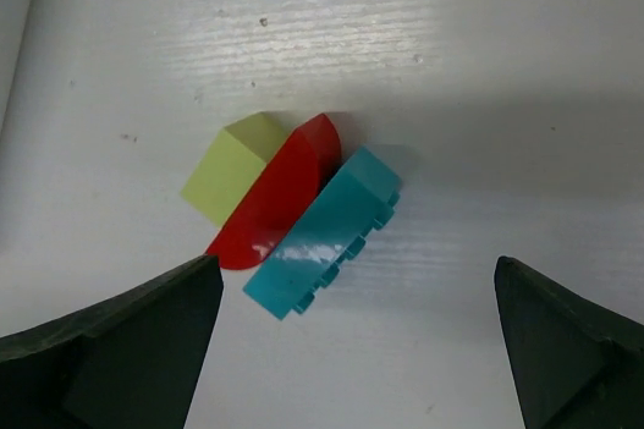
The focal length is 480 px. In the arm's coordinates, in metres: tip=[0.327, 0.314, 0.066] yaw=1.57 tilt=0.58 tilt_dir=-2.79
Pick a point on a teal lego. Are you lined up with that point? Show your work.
Teal lego: at (357, 202)
Going straight down, the gripper lands at: (386, 219)
Gap right in the image ~ -0.003 m
Gap up in the image ~ 0.017 m
Image right, in the arm's axes = (cos(yaw), sin(yaw)) = (cos(1.57), sin(1.57)) = (0.001, 1.000)
Image up, in the arm's axes = (-sin(yaw), cos(yaw)) = (-1.000, 0.001)
Move = gap right * image right + gap up * image up = -0.003 * (0.001, 1.000) + 0.017 * (-1.000, 0.001) = (-0.017, -0.003) m
Goal = tip + move = (0.327, 0.314) + (-0.017, -0.003) = (0.310, 0.311) m
Distance to move = sqrt((-0.017)**2 + (-0.003)**2) = 0.017 m
Lined up (within 0.02 m)? 0.017 < 0.02, so yes
